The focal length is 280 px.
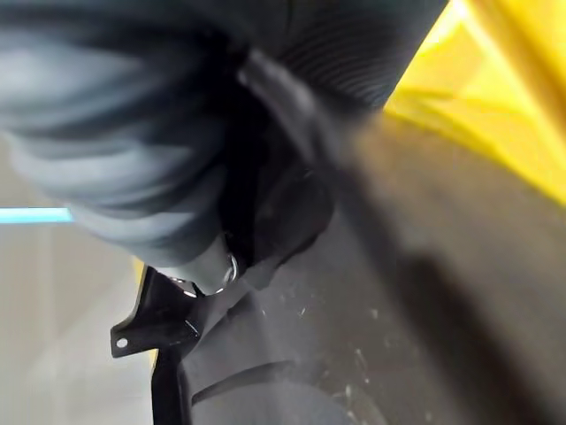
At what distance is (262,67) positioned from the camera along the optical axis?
8.9 centimetres

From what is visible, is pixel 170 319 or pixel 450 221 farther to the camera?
pixel 170 319

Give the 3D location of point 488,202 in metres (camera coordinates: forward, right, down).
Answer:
(0.078, 0.061, -0.007)

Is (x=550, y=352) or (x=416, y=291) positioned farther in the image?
(x=416, y=291)

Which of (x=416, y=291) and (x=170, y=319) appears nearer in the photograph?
(x=416, y=291)

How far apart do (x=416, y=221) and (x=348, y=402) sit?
0.066 m

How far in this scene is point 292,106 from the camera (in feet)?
0.325

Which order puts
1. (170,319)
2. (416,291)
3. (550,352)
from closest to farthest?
(550,352), (416,291), (170,319)

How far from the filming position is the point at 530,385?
0.199 feet

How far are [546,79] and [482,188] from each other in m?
0.037

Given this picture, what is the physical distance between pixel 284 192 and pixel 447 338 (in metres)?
0.074

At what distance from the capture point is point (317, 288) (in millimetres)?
113

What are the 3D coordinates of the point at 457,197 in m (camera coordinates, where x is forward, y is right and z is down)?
(0.080, 0.054, -0.008)

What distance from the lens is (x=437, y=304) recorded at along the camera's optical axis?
0.258 ft

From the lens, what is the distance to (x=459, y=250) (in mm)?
75

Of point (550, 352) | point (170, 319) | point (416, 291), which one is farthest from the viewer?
point (170, 319)

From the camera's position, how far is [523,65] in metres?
0.083

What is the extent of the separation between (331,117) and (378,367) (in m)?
0.087

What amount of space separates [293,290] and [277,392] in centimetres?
4.2

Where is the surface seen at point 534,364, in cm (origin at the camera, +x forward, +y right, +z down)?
(6.1, 5.8, 3.0)

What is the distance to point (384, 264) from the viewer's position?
9.4 cm

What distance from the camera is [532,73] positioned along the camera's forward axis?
0.082 meters
